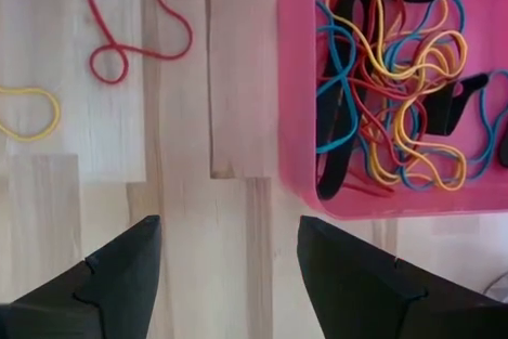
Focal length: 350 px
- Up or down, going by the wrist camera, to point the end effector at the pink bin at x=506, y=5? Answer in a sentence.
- Aiming the end effector at the pink bin at x=506, y=5 requires, in the camera image, a move up.
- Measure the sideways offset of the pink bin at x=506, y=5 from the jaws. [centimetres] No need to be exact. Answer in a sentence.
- The lateral shift required before the jaws line up with the pink bin at x=506, y=5 is 23 centimeters right.
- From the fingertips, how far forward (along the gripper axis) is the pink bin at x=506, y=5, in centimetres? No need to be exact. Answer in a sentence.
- Counting only the direction the gripper points, the pink bin at x=506, y=5 is ahead of the jaw tips by 21 centimeters.
